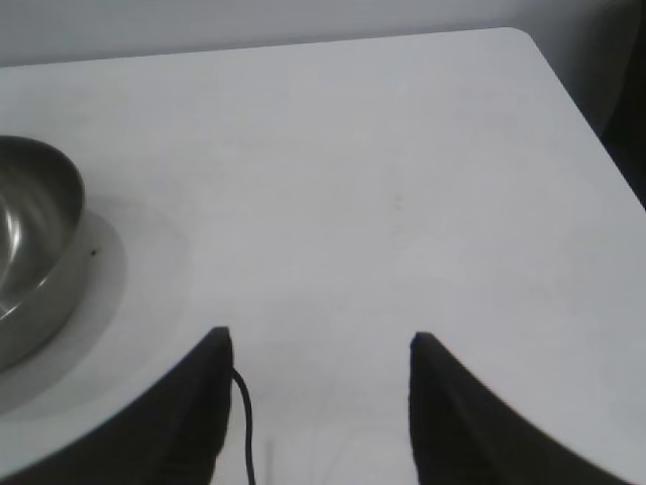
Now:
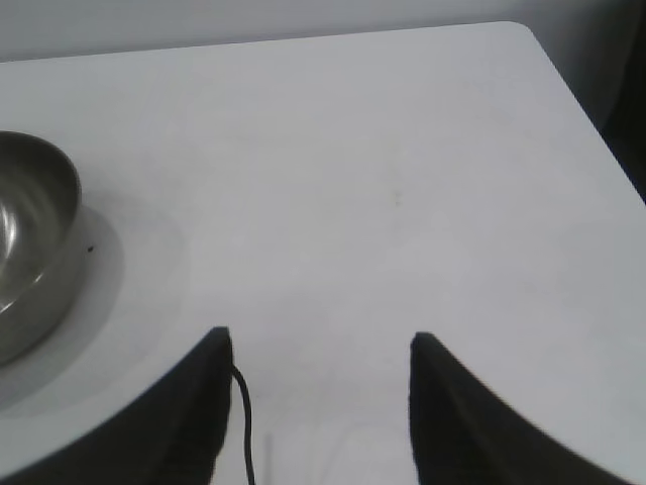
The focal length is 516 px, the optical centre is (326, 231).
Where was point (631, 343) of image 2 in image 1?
[630, 347]
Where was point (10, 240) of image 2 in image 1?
[14, 244]
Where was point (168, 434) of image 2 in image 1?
on the gripper
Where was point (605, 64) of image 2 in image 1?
[604, 70]
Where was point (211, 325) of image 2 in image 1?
[212, 326]
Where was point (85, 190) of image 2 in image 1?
[88, 195]
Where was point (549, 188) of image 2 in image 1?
[549, 194]
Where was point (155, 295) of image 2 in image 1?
[158, 299]
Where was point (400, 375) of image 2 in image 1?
[400, 379]
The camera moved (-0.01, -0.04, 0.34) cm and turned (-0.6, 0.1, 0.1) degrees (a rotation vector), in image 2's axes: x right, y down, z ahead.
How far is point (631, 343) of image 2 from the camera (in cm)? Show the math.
In image 1: (630, 347)
Lens distortion: small
With the camera's turn undone = (630, 347) rotated by (0.6, -0.1, -0.1) degrees = (628, 341)
Disparity in x = 628 - 631 = -3 px, too small to triangulate
Estimated depth ≈ 37.7 cm
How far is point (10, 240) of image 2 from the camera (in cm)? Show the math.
In image 1: (14, 244)
Lens distortion: small
With the camera's turn undone = (14, 244) rotated by (0.6, -0.1, -0.1) degrees = (13, 239)
Disparity in x = 13 - 10 = 3 px, too small to triangulate
Estimated depth ≈ 47.1 cm
